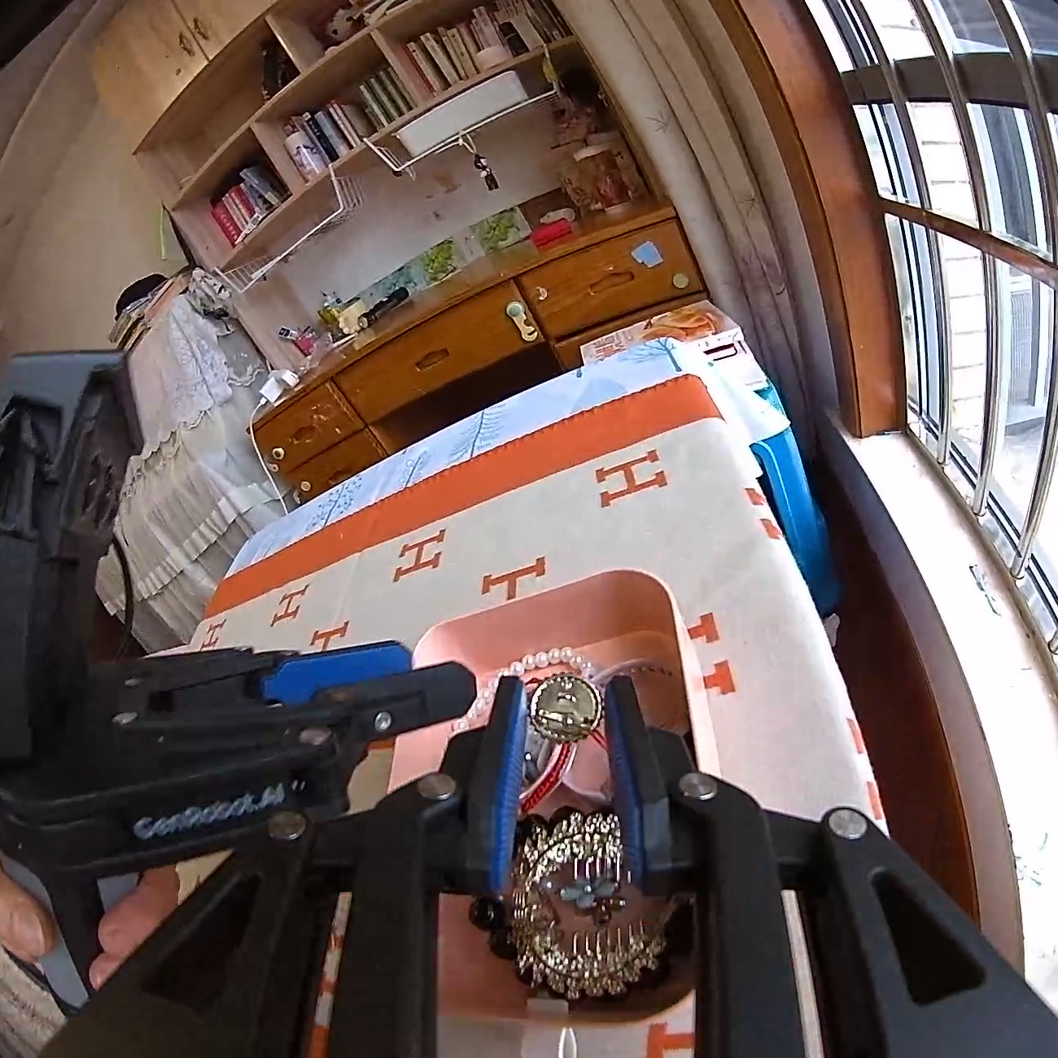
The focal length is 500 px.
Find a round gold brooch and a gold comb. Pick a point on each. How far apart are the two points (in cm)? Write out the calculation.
Round gold brooch: pixel (566, 706), depth ≈ 12.4 cm
Gold comb: pixel (587, 904), depth ≈ 14.5 cm
Difference in the image plane ≈ 8.4 cm
Depth difference = 14.5 - 12.4 = 2.1 cm
Total distance = √(difference in the image plane² + depth difference²) = √(8.4² + 2.1²) = 8.7 cm
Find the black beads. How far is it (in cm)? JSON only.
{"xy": [491, 914], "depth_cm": 15.8}
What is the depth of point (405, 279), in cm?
133.0
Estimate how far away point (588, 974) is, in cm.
12.6
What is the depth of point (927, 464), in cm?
63.6
